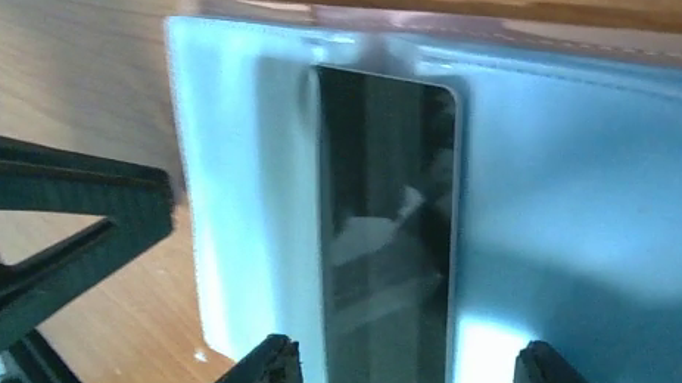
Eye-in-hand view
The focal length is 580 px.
The TCP must translate sideways to align with the card holder @ 645,214, by 3.3 cm to the right.
Relative to the camera, the card holder @ 645,214 sits at a depth of 8.2 cm.
